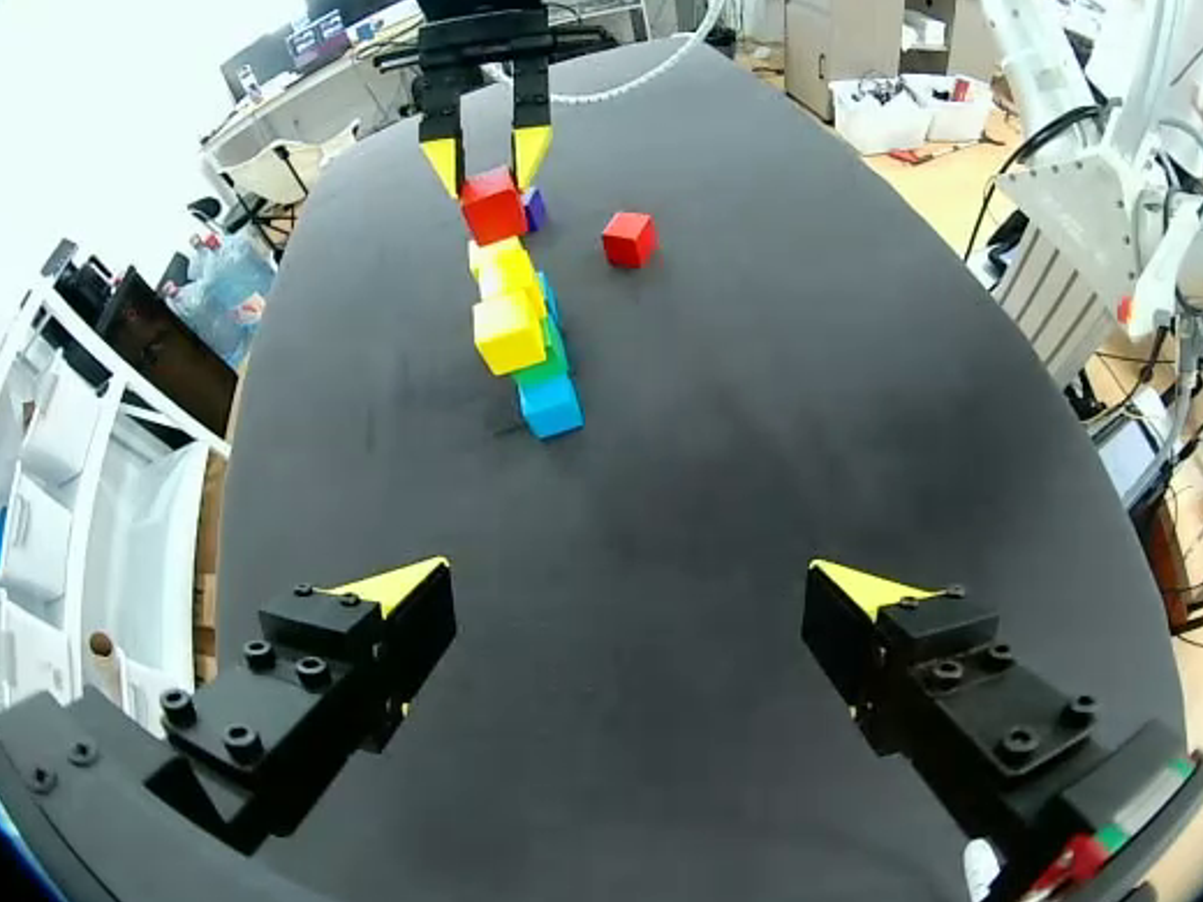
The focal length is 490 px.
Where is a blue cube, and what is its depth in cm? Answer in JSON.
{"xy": [549, 403], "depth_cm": 28.6}
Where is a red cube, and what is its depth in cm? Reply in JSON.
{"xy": [493, 211], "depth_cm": 24.7}
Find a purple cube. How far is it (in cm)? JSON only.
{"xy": [540, 211], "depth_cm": 42.4}
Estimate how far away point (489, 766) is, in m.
0.203
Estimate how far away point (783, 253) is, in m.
0.365
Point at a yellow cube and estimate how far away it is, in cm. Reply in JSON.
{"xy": [507, 331], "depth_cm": 24.3}
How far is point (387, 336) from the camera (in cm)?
39.0
